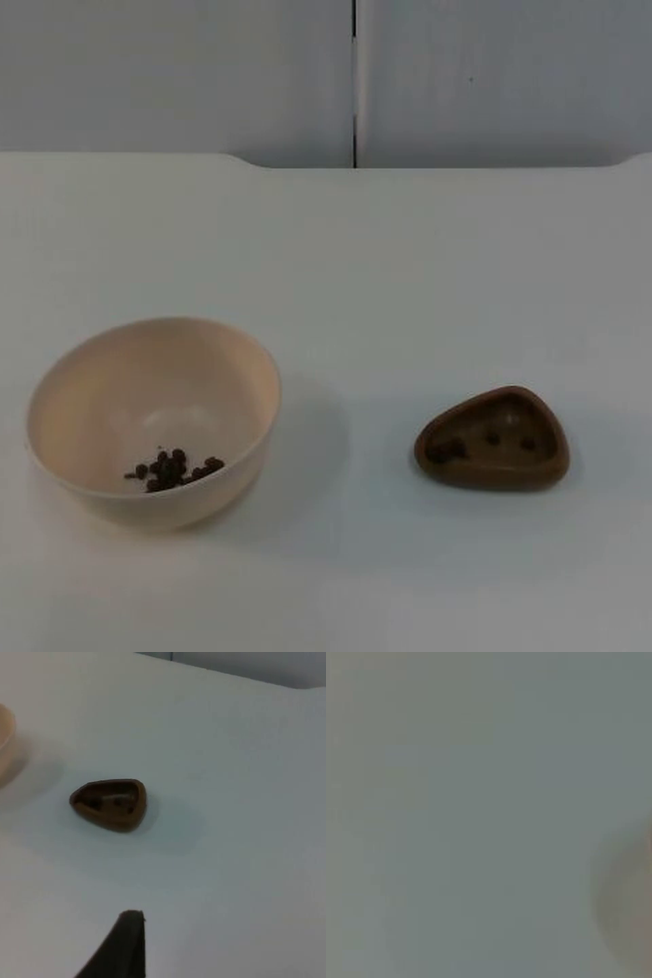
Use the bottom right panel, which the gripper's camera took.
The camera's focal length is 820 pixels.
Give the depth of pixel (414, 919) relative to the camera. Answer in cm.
49.7 cm
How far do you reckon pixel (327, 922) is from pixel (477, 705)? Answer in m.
0.222 m
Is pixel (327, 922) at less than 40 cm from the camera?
no
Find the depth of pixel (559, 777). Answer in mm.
578 mm
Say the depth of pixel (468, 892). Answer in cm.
50.8 cm
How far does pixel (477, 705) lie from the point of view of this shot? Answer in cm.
64.0 cm
